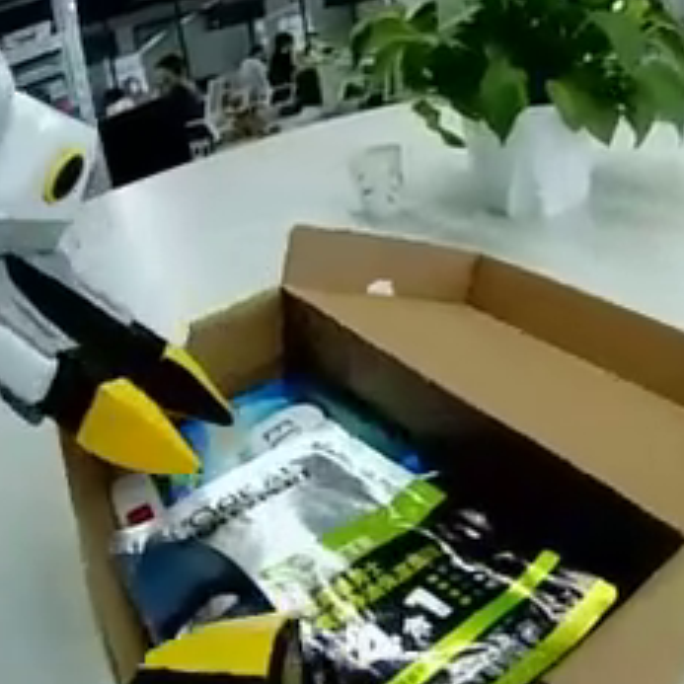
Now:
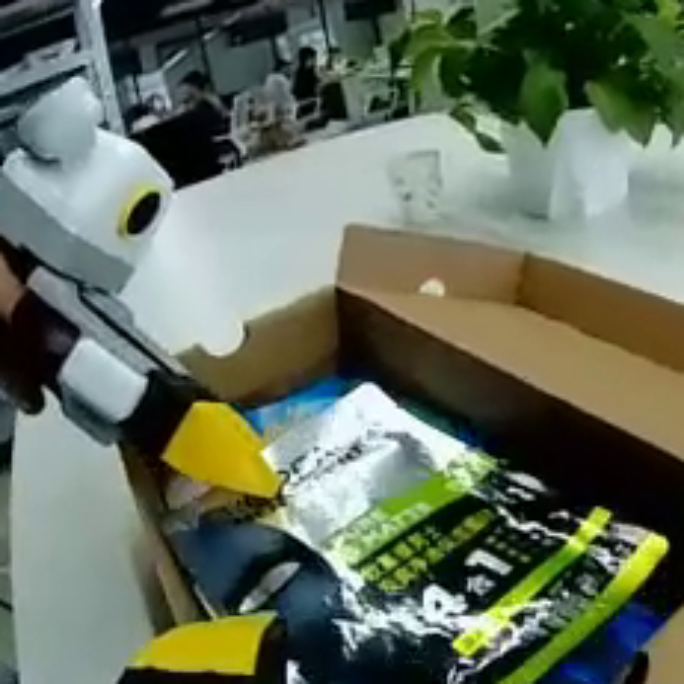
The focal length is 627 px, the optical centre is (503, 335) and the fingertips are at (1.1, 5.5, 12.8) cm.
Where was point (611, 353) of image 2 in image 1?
[559, 359]
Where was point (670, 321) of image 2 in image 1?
[620, 327]
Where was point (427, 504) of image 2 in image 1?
[370, 539]
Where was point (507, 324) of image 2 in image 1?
[455, 328]
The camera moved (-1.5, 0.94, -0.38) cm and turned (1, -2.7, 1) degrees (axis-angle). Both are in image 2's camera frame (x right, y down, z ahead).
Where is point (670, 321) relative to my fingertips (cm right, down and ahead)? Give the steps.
Match in image 1: (620, 327)
Lens distortion: too large to triangulate
Depth by eye ≈ 36.9 cm
Right of the camera ≈ 10.1 cm
Down from the camera ≈ -0.9 cm
From the fingertips = (right, down, depth) − fingertips = (10.1, -0.9, 36.9) − (1.1, 5.5, 12.8) = (9.0, -6.4, 24.1) cm
If I closed now, would that point be between the fingertips? no
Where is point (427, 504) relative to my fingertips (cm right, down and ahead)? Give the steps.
Match in image 1: (370, 539)
Lens distortion: too large to triangulate
Depth by eye ≈ 21.5 cm
Right of the camera ≈ -2.7 cm
Down from the camera ≈ 6.0 cm
From the fingertips = (right, down, depth) − fingertips = (-2.7, 6.0, 21.5) − (1.1, 5.5, 12.8) = (-3.8, 0.5, 8.7) cm
If I closed now, would that point be between the fingertips? no
